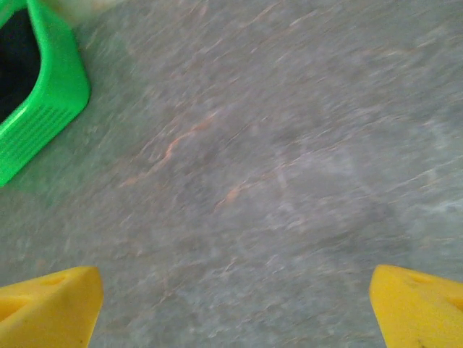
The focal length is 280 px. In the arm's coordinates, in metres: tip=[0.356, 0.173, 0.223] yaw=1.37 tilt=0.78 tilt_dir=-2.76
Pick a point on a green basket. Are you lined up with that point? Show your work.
Green basket: at (58, 97)
Where the gripper would land if it went straight down: (336, 241)
Gap right in the picture ≈ -0.363 m
Gap up in the picture ≈ 0.196 m
Picture right, in the arm's axes = (cos(yaw), sin(yaw)) = (cos(1.37), sin(1.37)) = (0.199, 0.980)
Picture up, in the arm's axes = (-sin(yaw), cos(yaw)) = (-0.980, 0.199)
Move = gap right * picture right + gap up * picture up = -0.363 * (0.199, 0.980) + 0.196 * (-0.980, 0.199) = (-0.264, -0.317) m
Goal = tip + move = (0.356, 0.173) + (-0.264, -0.317) = (0.092, -0.144) m
Length of the move = sqrt((-0.264)^2 + (-0.317)^2) = 0.413 m
Lined up (within 0.02 m)? 0.413 >= 0.02, so no
